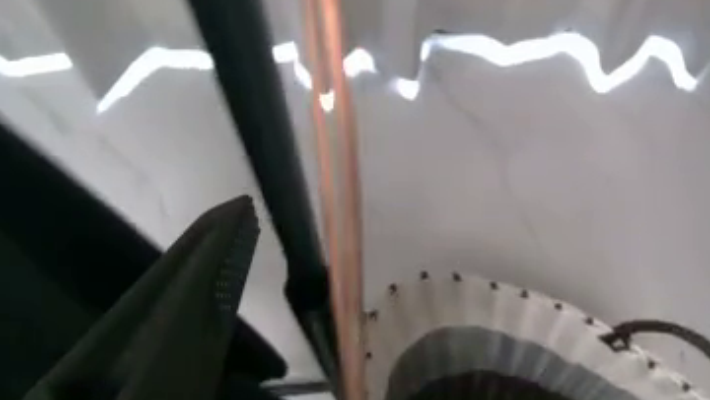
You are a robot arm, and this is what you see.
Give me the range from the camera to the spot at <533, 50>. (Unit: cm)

Roughly 137.0 centimetres from the viewpoint.

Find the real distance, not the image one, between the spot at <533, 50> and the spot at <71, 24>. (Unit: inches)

About 35.2 inches apart.

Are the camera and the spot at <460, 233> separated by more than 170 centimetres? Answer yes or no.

No.

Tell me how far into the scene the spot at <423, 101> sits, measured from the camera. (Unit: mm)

Approximately 1334 millimetres.

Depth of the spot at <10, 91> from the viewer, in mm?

About 1347 millimetres from the camera.

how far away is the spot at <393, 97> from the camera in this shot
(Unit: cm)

133.7 centimetres, roughly.

